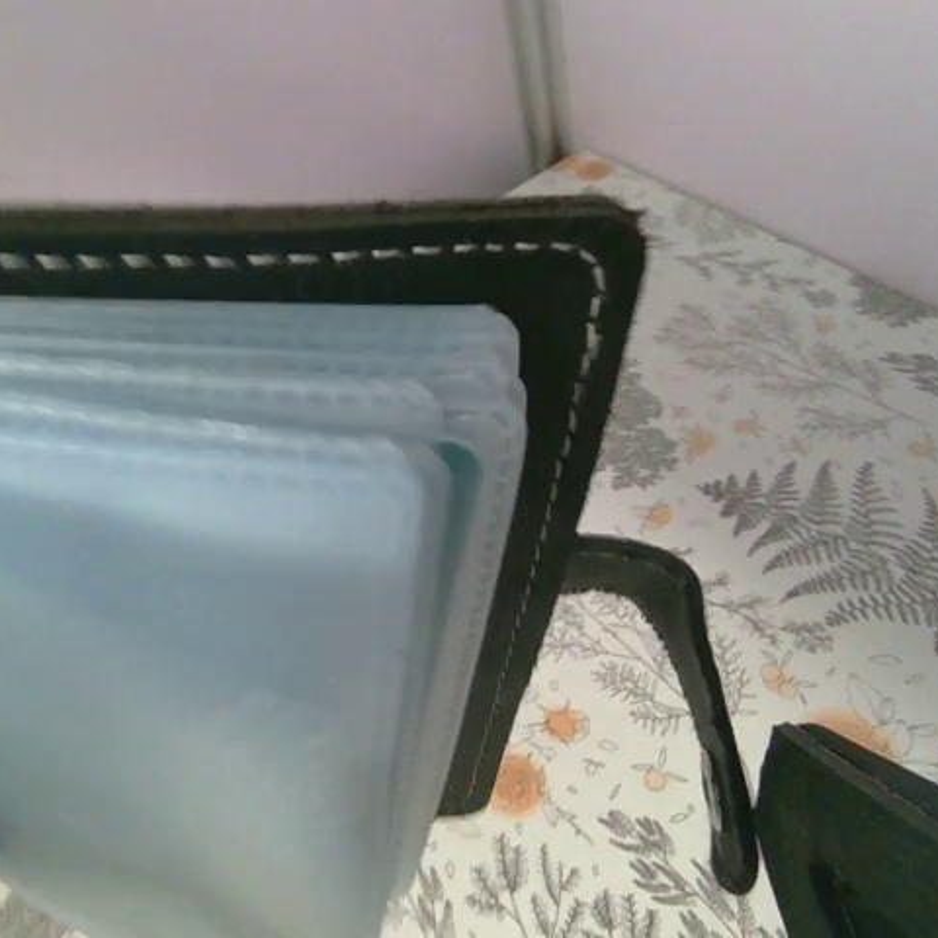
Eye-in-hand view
The lateral offset of the card holder at [536, 258] from the gripper fingertips is 1.2 cm to the right.
As shown by the wrist cam, the gripper reaches the card holder at [536, 258] in aim by moving up.
The camera sees the card holder at [536, 258] at a depth of 6.3 cm.
